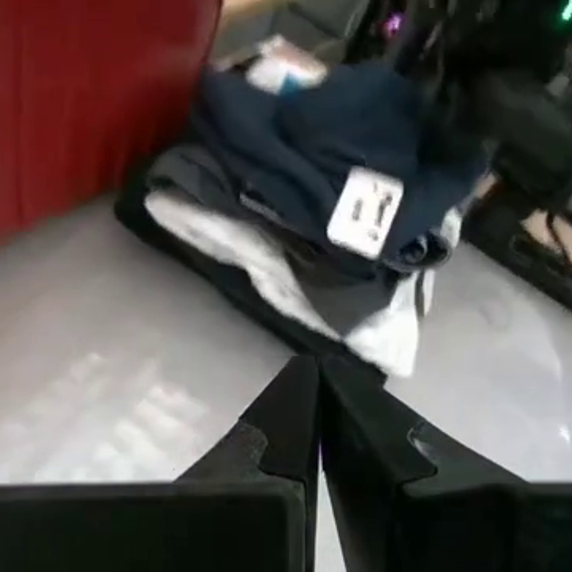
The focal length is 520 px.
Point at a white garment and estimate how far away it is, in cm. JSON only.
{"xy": [229, 240], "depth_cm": 37.4}
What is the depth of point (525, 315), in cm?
58.4
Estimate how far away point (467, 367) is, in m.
0.503
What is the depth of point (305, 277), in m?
0.373
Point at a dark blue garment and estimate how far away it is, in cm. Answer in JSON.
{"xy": [289, 140], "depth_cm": 38.2}
